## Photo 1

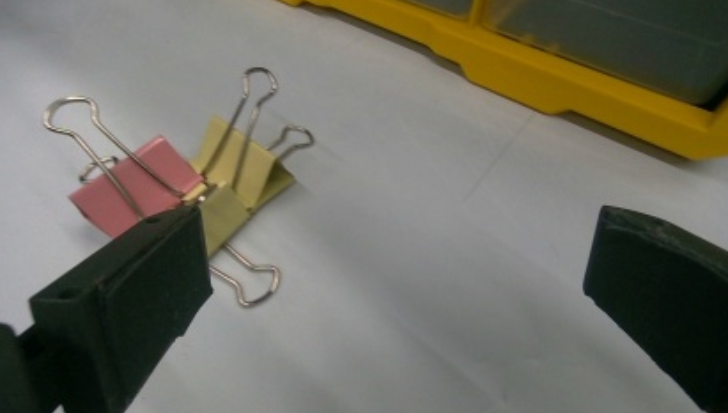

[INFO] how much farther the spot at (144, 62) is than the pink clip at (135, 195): 7.8 centimetres
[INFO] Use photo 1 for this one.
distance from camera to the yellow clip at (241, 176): 15.9 centimetres
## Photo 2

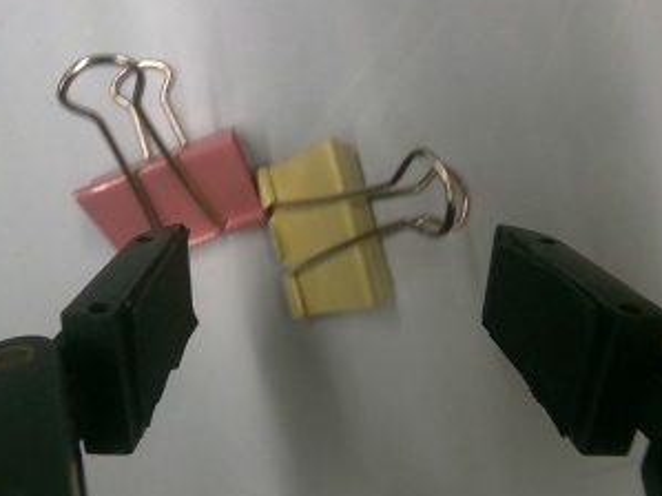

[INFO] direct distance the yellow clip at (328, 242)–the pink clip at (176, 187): 4.0 centimetres
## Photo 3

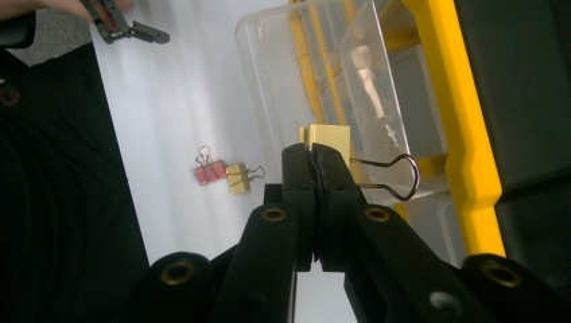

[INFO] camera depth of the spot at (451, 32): 14.2 centimetres
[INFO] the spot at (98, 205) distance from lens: 49.5 centimetres
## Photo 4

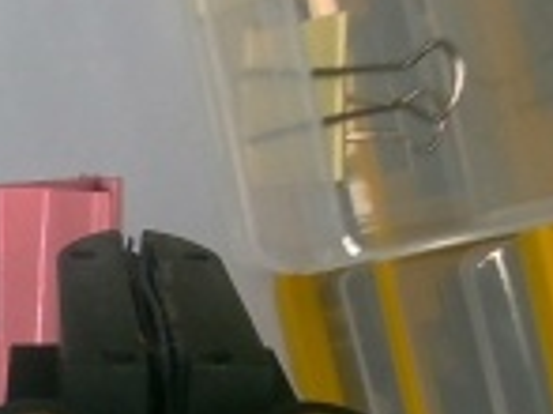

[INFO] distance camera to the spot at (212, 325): 9.3 centimetres
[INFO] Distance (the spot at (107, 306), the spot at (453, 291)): 22.5 centimetres
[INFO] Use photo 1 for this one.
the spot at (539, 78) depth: 19.4 centimetres
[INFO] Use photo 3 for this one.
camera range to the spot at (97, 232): 49.3 centimetres
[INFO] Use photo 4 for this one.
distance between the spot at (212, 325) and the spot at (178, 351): 0.7 centimetres
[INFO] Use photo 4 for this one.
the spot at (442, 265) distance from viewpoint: 31.1 centimetres
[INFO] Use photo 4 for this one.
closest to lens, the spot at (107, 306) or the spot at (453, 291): the spot at (107, 306)
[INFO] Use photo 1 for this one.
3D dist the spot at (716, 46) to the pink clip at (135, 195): 23.9 centimetres
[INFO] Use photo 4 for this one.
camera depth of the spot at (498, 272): 26.7 centimetres
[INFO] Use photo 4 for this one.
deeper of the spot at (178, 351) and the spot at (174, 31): the spot at (174, 31)
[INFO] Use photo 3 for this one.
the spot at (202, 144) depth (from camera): 44.0 centimetres
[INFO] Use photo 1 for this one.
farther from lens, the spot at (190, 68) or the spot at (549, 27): the spot at (190, 68)
